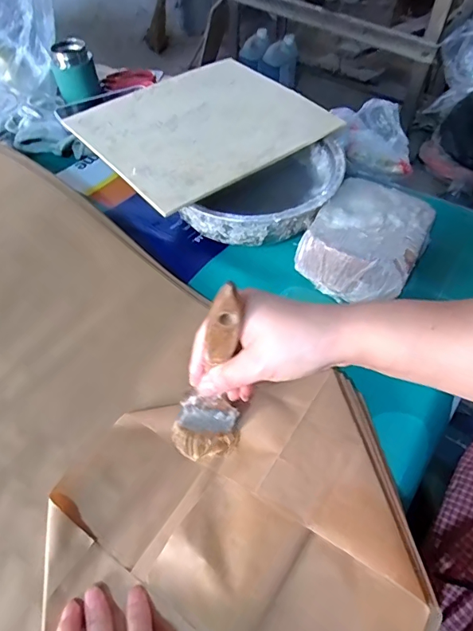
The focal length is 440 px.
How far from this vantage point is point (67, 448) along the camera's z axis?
0.362m

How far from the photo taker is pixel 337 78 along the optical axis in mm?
2025

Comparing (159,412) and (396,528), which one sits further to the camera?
(159,412)

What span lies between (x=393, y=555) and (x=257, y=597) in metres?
0.097

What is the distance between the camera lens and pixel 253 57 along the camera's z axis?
75.36 inches

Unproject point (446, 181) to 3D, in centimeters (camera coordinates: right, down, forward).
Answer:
(79.1, -50.6, 167.7)

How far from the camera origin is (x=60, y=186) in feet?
1.633

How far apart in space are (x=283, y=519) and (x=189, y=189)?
1.123ft

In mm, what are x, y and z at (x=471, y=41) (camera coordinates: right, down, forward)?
(898, -1044, 1698)

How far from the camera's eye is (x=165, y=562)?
0.321 m

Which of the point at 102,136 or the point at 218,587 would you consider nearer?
the point at 218,587

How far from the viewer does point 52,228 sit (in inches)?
18.34

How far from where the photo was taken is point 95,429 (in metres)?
0.375

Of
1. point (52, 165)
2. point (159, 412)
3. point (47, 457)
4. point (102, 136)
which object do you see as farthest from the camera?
point (52, 165)

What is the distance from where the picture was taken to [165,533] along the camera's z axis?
0.339 metres

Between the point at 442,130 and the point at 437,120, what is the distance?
97mm

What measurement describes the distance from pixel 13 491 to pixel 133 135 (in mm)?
408

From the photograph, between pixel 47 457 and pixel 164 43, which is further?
pixel 164 43

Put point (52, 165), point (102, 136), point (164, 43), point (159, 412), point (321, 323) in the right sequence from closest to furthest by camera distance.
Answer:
point (321, 323), point (159, 412), point (102, 136), point (52, 165), point (164, 43)

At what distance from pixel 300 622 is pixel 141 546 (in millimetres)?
124

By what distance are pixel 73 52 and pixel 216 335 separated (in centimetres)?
61.8

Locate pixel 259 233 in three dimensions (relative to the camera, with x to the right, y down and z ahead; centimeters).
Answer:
(2.6, -9.2, 50.1)

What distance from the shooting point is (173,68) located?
2.236 meters
